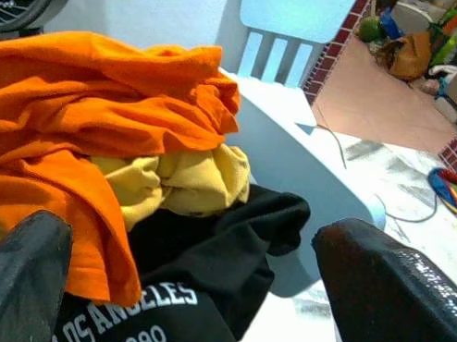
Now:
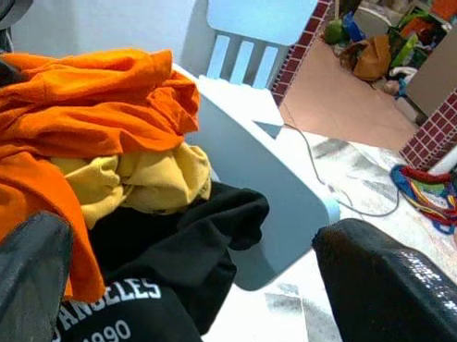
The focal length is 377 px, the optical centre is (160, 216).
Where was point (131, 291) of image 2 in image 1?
[167, 296]
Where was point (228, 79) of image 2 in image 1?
[260, 77]
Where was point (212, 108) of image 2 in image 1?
[250, 108]
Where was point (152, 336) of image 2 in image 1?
out of view
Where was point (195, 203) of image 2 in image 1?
[234, 207]
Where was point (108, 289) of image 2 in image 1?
[144, 293]
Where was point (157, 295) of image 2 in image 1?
[194, 301]
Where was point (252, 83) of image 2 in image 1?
[284, 82]
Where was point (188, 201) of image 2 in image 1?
[227, 204]
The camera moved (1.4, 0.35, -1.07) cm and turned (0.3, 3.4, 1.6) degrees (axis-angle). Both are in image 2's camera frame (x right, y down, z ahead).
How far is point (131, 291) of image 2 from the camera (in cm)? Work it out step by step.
Match in image 1: (167, 296)
Lens distortion: small
With the camera's turn undone = (167, 296) rotated by (-0.3, -3.4, -1.6) degrees = (147, 298)
Shift in x = 147 - 131 = 16 px
Pixels from centre = 147 - 160 = -13 px
Depth = (focal length × move right - pixels from centre × move ahead) / shift = (377 × 1.4 - (-13) × (-1.07)) / 16 = (527.8 - 13.91) / 16 = 513.89 / 16 = 32.1 cm
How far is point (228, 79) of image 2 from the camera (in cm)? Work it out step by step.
Match in image 1: (260, 77)
Lens distortion: small
With the camera's turn undone = (260, 77) rotated by (-0.3, -3.4, -1.6) degrees = (232, 79)
Shift in x = 232 - 228 = 4 px, too small to triangulate
Estimated depth ≈ 144.7 cm
